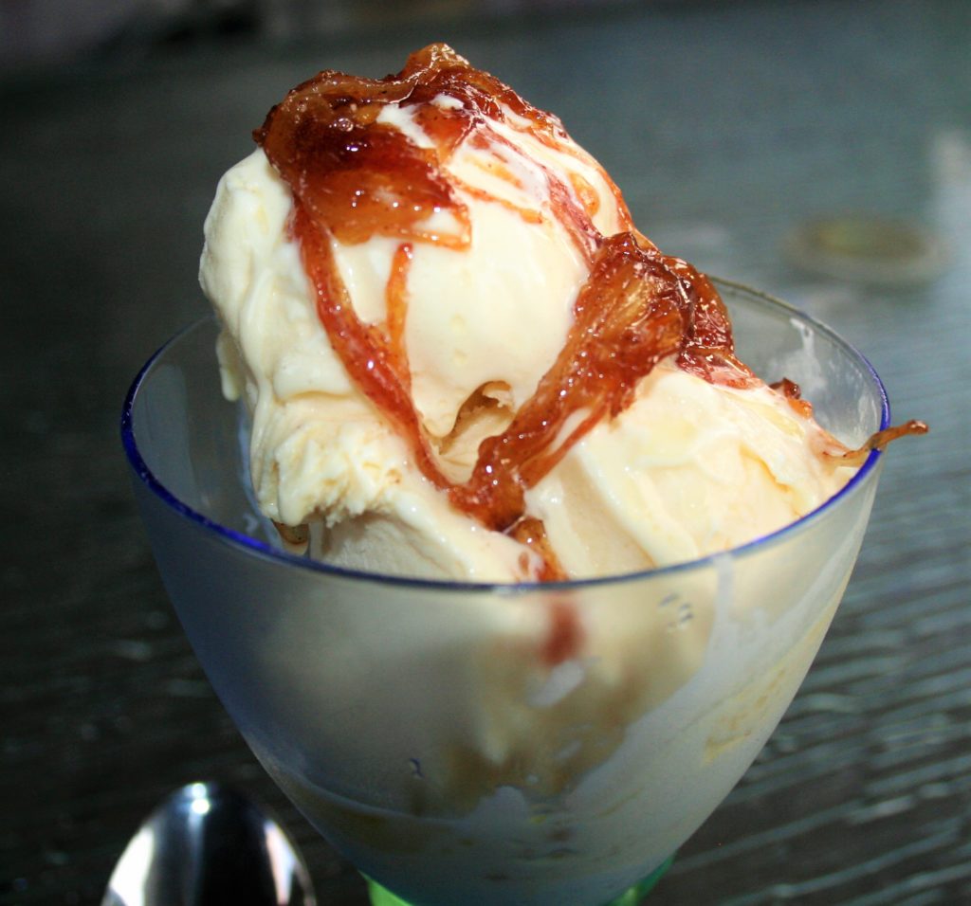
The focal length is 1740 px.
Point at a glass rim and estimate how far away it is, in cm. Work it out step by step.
Location: (499, 589)
Opposite edges: (167, 502), (878, 462)
Span in the image = √((878 − 167)² + (502 − 462)²) = 712 px
True span ≈ 8.8 cm
Distance from the camera = focal length × true span / span in the image = 1740 × 8.8 / 712 = 21.5 cm
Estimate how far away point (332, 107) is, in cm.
24.7
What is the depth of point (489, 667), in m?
0.210
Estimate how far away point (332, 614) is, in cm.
21.1
